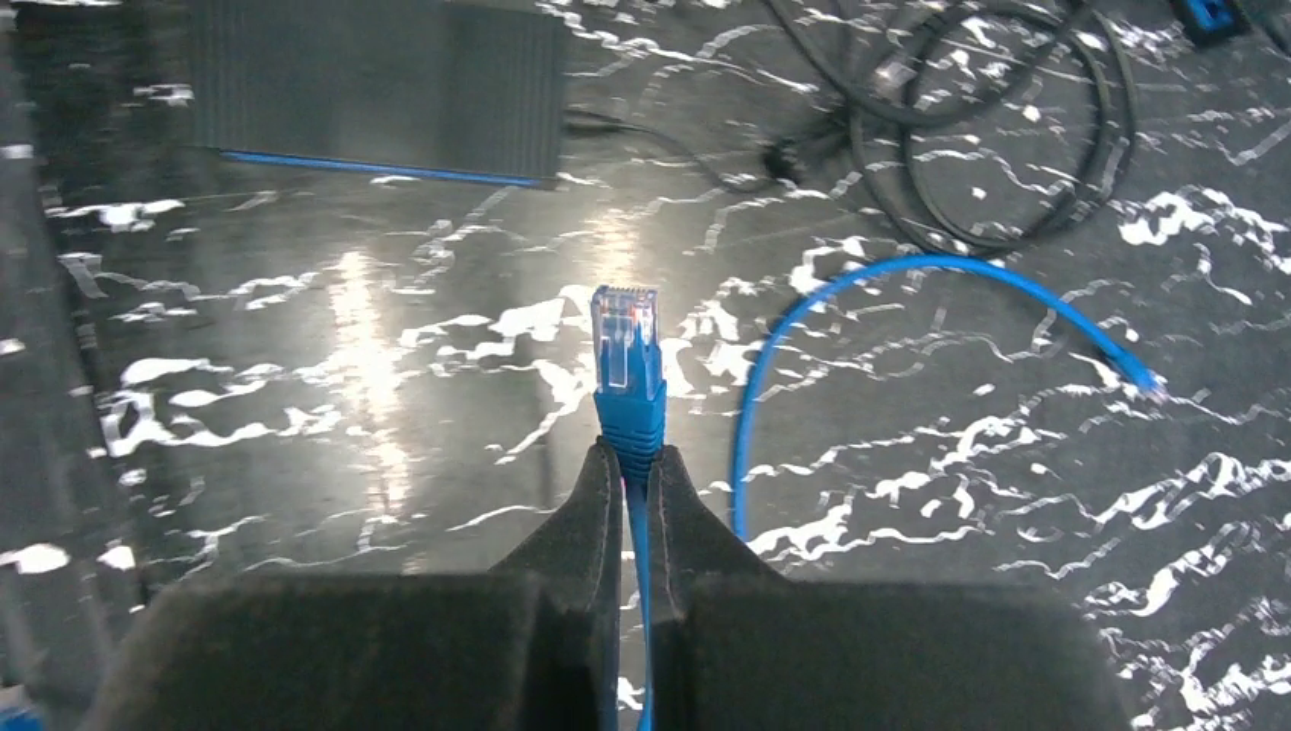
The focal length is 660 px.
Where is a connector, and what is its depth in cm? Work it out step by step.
Pixel: (624, 308)
Edge pixels: (626, 289), (633, 484)
Size in the image = √((633 - 626)² + (484 - 289)²) = 195 px
Physical size ≈ 3.7 cm
Distance from the camera = focal length · physical size / size in the image = 660 · 3.7 / 195 = 12.5 cm
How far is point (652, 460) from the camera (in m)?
0.131
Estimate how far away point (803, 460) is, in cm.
33.7
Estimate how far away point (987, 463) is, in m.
0.358
